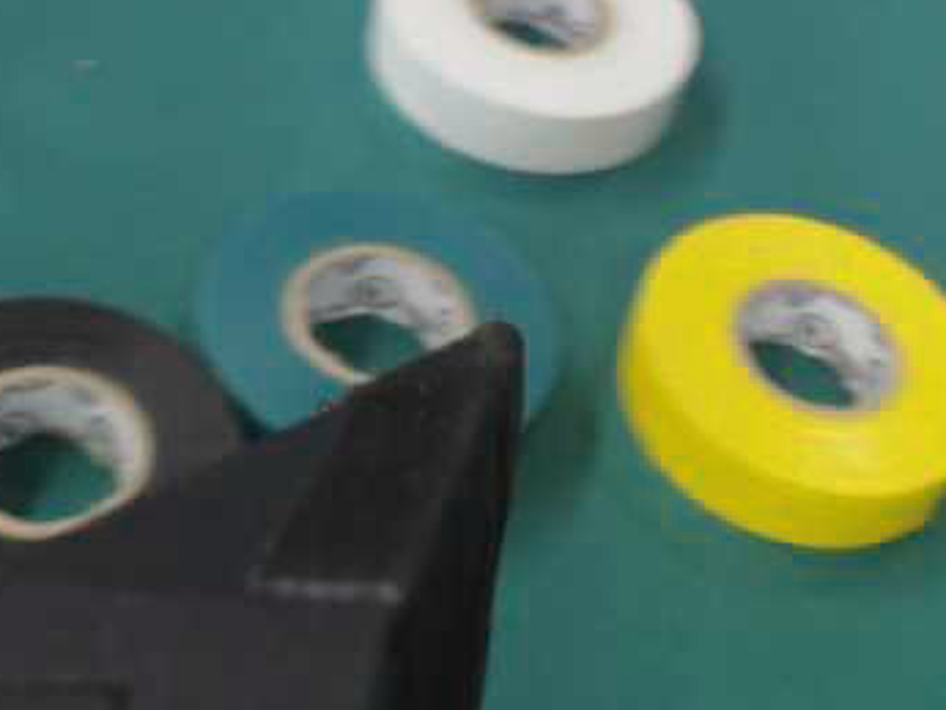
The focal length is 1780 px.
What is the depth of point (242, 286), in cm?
34.9
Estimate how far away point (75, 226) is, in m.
0.375
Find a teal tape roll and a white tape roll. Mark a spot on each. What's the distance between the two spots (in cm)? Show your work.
Teal tape roll: pixel (324, 259), depth ~ 35.9 cm
White tape roll: pixel (530, 39), depth ~ 44.3 cm
Gap in the image plane ~ 7.2 cm
Depth gap = 44.3 - 35.9 = 8.4 cm
Distance = sqrt(gap in the image plane**2 + depth gap**2) = sqrt(7.2**2 + 8.4**2) = 11.1 cm
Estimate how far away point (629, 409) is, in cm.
37.1
